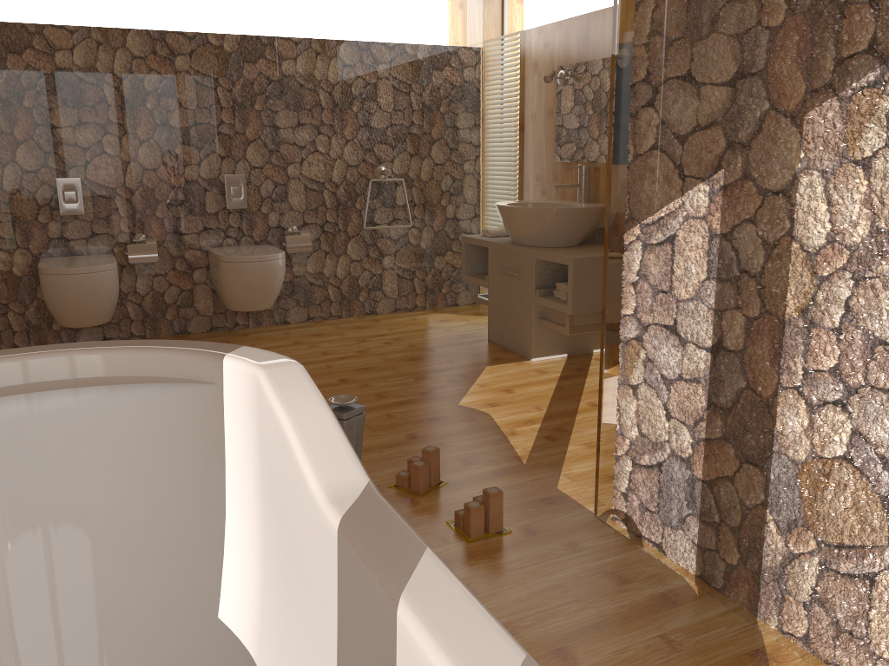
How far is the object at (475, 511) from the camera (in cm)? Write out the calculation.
Opposite edges: (446, 521), (503, 509)
Physical size ≈ 16.5 cm
Size in pixels = √((503 - 446)² + (521 - 509)²) = 58 px
Focal length ≈ 770 px
Depth = focal length · physical size / size in pixels = 770 · 16.5 / 58 = 219.1 cm
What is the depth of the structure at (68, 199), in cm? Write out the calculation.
Opposite edges: (68, 177), (72, 215)
Physical size ≈ 20.4 cm
Size in pixels = √((72 - 68)² + (215 - 177)²) = 38 px
Depth = focal length · physical size / size in pixels = 770 · 20.4 / 38 = 413.4 cm
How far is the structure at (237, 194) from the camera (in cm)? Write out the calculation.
Opposite edges: (235, 174), (237, 209)
Physical size ≈ 20.7 cm
Size in pixels = √((237 - 235)² + (209 - 174)²) = 35 px
Depth = focal length · physical size / size in pixels = 770 · 20.7 / 35 = 455.4 cm
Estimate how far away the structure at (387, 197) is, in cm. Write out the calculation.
Opposite edges: (384, 165), (384, 228)
Physical size ≈ 39.4 cm
Size in pixels = 228 - 165 = 63 px
Depth = focal length · physical size / size in pixels = 770 · 39.4 / 63 = 481.6 cm
